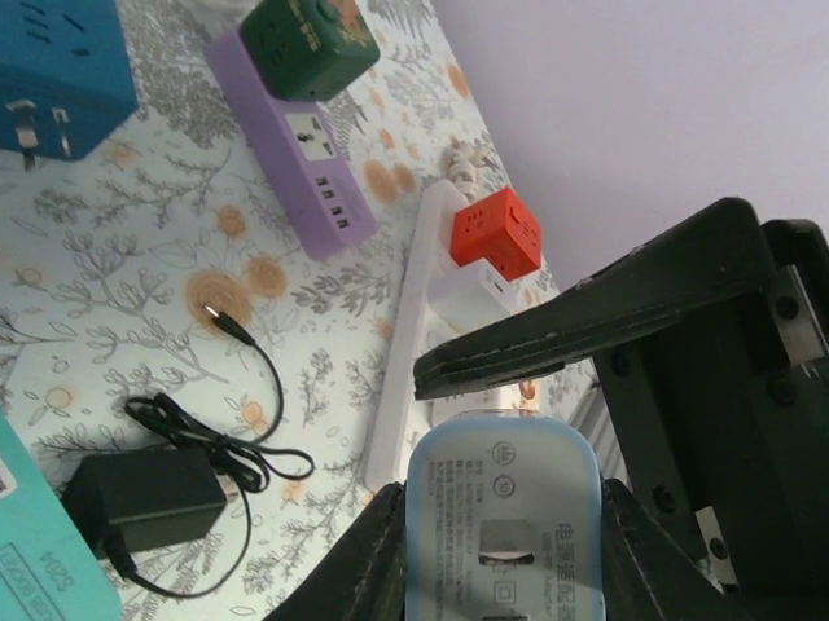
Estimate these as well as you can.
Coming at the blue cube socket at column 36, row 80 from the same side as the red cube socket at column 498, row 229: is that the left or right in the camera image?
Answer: Right.
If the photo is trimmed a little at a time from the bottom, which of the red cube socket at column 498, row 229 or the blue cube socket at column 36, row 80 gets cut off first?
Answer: The red cube socket.
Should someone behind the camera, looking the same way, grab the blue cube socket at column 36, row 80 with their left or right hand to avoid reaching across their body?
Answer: Left.
